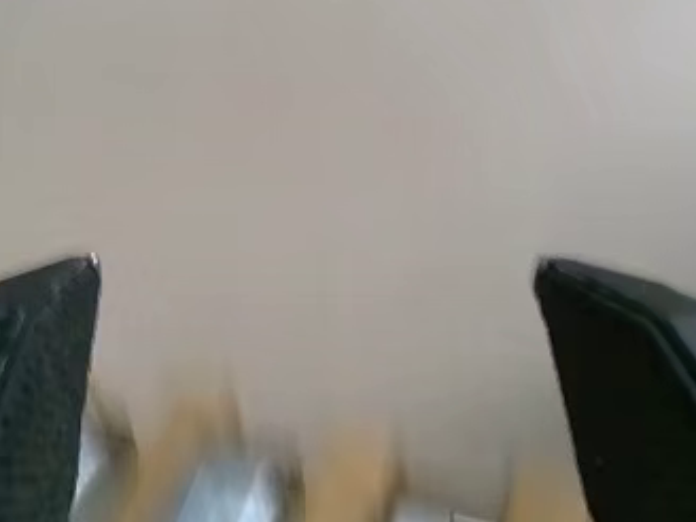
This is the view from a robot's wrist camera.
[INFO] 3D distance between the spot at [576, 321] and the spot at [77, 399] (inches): 2.2
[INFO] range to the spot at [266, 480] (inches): 7.4
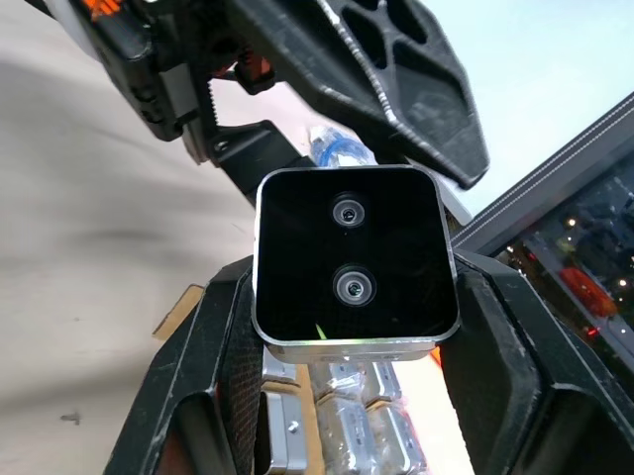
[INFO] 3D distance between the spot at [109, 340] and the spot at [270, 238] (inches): 6.6
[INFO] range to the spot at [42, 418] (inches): 6.7
